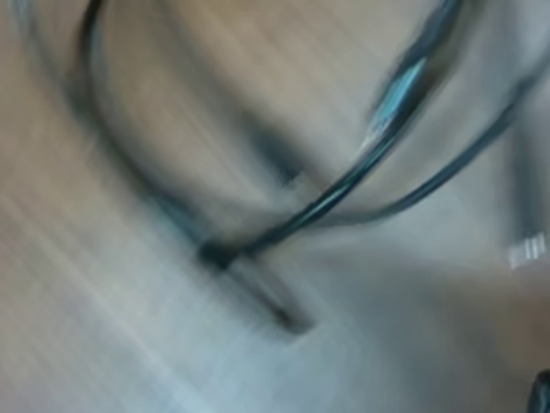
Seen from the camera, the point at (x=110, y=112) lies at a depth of 277 mm.
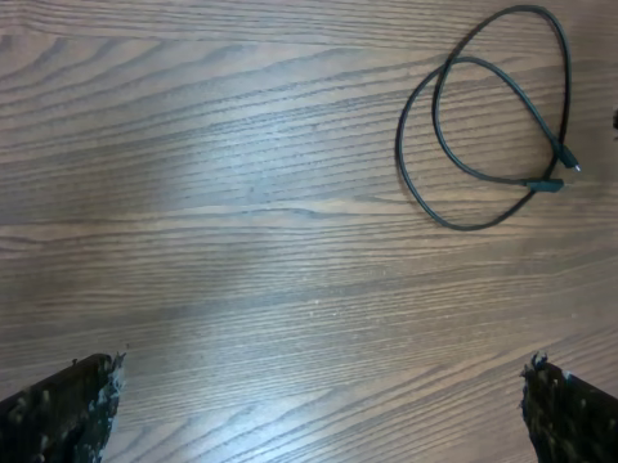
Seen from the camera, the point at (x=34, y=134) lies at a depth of 282 mm.
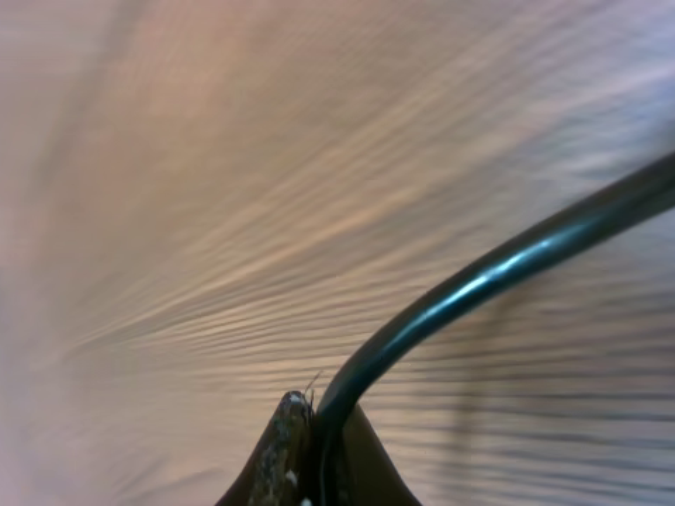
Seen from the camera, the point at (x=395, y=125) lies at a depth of 131 mm.
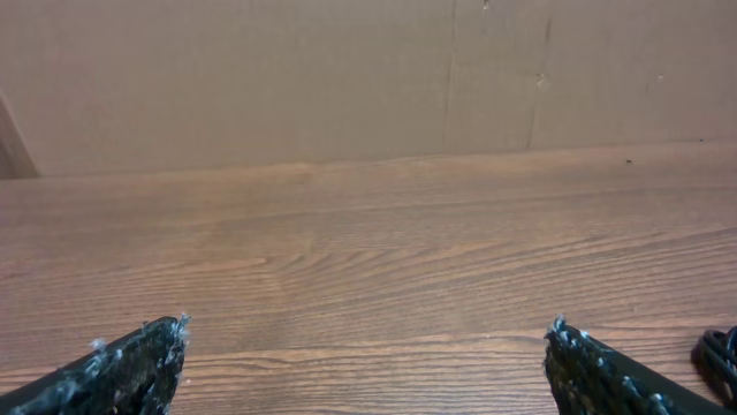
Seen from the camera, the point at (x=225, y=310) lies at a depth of 335 mm.
